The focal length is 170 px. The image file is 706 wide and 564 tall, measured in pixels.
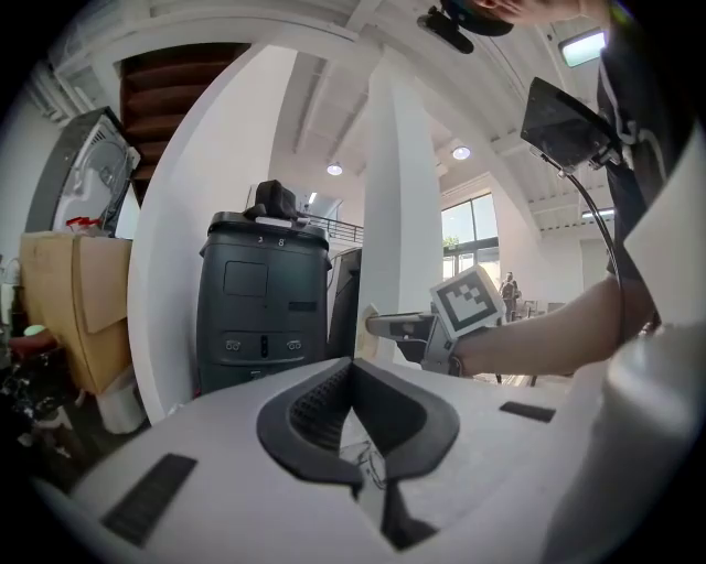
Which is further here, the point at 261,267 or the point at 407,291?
the point at 261,267

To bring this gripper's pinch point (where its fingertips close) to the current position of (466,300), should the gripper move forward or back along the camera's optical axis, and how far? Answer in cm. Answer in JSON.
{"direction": "forward", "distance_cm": 4.9}

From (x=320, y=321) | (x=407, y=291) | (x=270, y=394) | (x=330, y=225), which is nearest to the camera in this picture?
(x=270, y=394)

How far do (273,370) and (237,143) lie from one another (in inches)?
53.31

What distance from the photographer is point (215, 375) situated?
47.2 centimetres

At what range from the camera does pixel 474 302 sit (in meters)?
0.153

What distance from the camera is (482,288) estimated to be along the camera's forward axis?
0.500ft

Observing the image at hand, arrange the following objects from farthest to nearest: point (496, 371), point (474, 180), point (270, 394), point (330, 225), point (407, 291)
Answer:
point (330, 225)
point (474, 180)
point (407, 291)
point (496, 371)
point (270, 394)

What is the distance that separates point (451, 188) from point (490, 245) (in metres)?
2.222

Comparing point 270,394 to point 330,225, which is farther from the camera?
point 330,225

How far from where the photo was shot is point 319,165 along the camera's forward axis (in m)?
5.287

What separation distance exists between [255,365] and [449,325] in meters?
0.656

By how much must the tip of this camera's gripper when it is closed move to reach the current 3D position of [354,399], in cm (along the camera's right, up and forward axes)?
(-0.6, -2.5, -1.5)

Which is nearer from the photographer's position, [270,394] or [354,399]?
[270,394]

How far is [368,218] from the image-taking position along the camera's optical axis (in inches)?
25.05

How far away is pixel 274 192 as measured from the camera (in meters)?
0.604

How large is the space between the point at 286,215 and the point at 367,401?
0.724 meters

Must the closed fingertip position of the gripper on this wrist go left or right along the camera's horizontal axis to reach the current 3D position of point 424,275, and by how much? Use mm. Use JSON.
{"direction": "right", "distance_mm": 211}

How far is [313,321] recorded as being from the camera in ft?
2.200

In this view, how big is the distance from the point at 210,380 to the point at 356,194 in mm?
6967

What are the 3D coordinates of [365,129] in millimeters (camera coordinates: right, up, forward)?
(410, 4509, 3962)

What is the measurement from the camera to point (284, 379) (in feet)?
0.250

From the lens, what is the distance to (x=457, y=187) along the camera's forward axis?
4.588 metres

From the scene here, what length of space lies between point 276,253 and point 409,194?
50.8cm

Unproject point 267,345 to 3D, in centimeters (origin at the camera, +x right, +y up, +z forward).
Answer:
(-31.6, -24.6, 56.1)

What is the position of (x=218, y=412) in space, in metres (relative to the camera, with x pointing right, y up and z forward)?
(-0.052, -0.053, 0.044)

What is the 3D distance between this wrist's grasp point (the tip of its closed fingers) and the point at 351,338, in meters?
0.849
